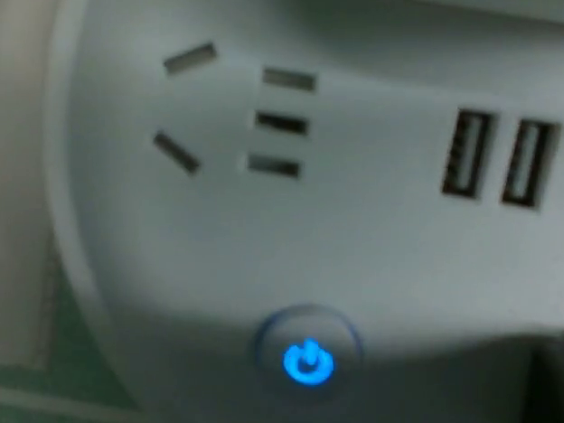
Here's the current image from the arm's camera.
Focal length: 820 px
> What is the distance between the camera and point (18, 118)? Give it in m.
0.144m.
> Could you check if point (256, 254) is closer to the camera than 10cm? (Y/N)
N.
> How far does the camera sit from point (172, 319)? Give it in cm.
12.5cm.
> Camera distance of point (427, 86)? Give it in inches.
4.5in.
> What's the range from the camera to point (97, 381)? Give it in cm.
15.9cm.
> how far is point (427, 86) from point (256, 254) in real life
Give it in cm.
3.5cm.
